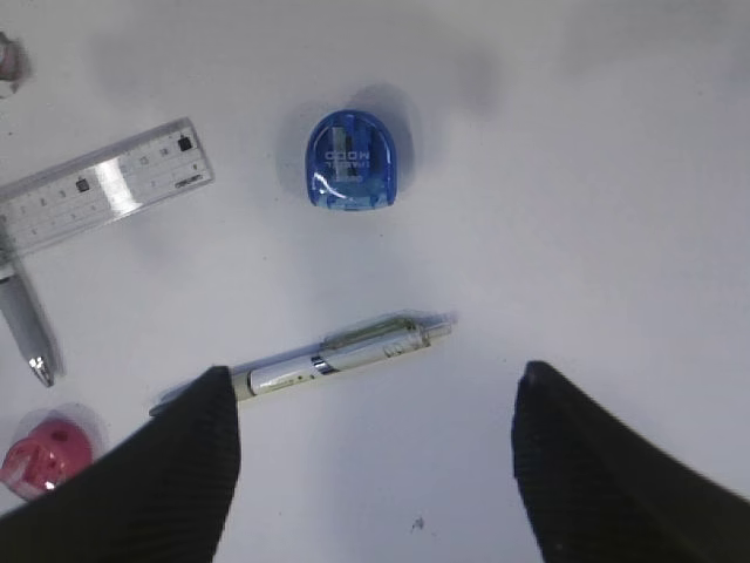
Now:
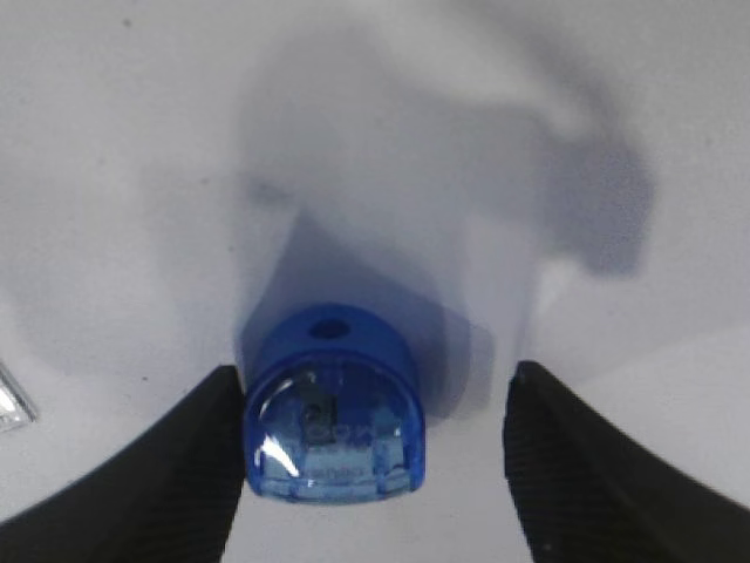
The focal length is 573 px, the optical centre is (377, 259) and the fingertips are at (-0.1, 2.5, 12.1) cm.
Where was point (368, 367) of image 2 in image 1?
[366, 122]
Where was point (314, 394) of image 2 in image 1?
[339, 134]
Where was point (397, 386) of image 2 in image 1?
[381, 137]
